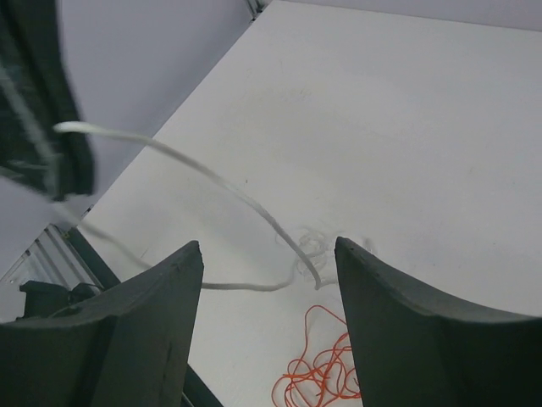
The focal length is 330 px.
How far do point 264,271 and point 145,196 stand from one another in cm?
31.8

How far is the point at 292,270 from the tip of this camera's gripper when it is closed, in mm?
330

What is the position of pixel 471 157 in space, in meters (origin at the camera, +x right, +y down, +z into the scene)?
(0.273, -0.070, 0.450)

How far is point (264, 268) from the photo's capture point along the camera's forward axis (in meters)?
0.487

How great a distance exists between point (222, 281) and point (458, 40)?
0.552 meters

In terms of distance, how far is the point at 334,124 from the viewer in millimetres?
561

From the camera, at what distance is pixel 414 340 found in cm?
6.9

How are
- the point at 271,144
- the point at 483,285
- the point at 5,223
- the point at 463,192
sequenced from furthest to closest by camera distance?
the point at 5,223, the point at 271,144, the point at 463,192, the point at 483,285

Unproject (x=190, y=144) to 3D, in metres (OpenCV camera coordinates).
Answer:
(-0.165, -0.129, 0.673)

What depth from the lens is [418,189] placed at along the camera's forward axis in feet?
1.498

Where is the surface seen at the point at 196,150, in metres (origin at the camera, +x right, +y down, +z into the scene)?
(-0.150, -0.115, 0.658)

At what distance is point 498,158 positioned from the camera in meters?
0.436

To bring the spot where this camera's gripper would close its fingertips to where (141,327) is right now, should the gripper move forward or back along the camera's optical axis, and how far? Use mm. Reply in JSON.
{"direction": "back", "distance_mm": 70}

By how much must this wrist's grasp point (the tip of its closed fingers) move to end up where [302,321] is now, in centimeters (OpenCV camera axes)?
(4.2, 13.1, 28.3)

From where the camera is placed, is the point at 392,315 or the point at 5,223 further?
the point at 5,223

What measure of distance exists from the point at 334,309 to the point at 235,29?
0.747 metres

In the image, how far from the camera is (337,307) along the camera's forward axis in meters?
0.425

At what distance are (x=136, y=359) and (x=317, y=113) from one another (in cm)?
56.0

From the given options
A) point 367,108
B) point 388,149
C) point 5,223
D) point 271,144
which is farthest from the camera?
point 5,223

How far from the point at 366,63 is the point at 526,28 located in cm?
24.1

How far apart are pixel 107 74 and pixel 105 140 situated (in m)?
0.141

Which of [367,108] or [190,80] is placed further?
[190,80]

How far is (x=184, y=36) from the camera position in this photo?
0.758 metres

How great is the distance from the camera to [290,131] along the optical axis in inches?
23.23

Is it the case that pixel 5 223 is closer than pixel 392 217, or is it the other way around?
pixel 392 217

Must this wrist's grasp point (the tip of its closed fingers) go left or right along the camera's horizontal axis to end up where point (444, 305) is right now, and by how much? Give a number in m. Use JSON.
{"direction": "right", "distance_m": 0.040}

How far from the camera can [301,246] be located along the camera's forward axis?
48.2cm
